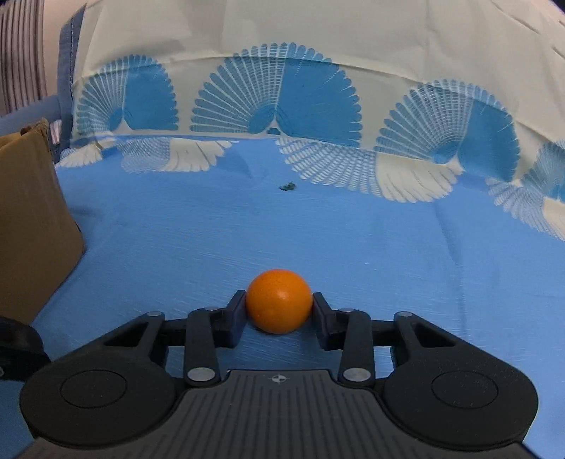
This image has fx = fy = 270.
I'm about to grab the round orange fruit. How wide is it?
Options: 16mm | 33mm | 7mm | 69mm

33mm

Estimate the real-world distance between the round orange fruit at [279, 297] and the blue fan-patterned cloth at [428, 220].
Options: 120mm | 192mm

192mm

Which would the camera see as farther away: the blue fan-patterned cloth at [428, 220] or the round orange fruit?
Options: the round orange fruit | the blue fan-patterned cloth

the blue fan-patterned cloth

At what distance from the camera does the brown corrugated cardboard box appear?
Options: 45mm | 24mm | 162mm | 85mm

162mm

